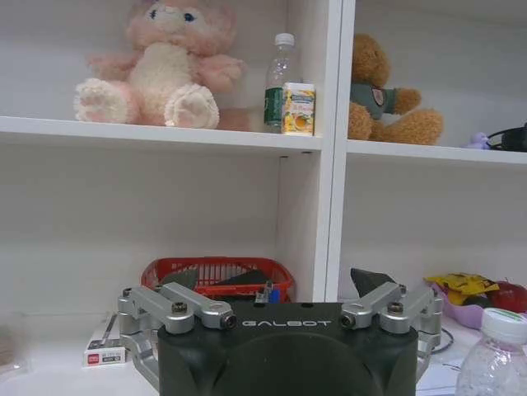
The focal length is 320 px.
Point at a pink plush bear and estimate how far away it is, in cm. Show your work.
Position in the image: (163, 84)
Opposite edges: (92, 57), (243, 67)
Apparent size = √((243 − 92)² + (67 − 57)²) = 151 px
True size ≈ 24.1 cm
Distance = focal length × true size ÷ apparent size = 320 × 24.1 ÷ 151 = 51.1 cm
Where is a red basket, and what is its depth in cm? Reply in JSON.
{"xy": [215, 270], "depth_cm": 66.8}
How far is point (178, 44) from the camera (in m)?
0.520
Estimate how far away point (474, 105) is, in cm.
76.1
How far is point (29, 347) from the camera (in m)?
0.511
